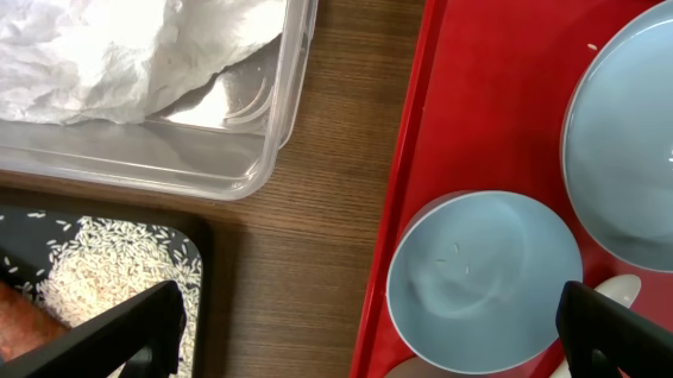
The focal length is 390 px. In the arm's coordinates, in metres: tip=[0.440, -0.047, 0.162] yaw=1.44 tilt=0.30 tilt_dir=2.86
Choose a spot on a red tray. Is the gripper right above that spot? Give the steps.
Red tray: pixel (524, 4)
Going straight down, the gripper lands at: (360, 174)
Error right in the picture ≈ 0.103 m
Error up in the picture ≈ 0.112 m
Picture right, in the arm's axes = (cos(yaw), sin(yaw)) = (cos(1.44), sin(1.44)) = (0.130, 0.991)
Picture up, in the arm's axes = (-sin(yaw), cos(yaw)) = (-0.991, 0.130)
Move = error right × picture right + error up × picture up = 0.103 × (0.130, 0.991) + 0.112 × (-0.991, 0.130) = (-0.098, 0.117) m
Target = tip + move = (0.440, -0.047) + (-0.098, 0.117) = (0.342, 0.070) m
Distance to move = √((-0.098)² + 0.117²) = 0.153 m
Lined up (within 0.02 m)? 0.153 ≥ 0.02, so no
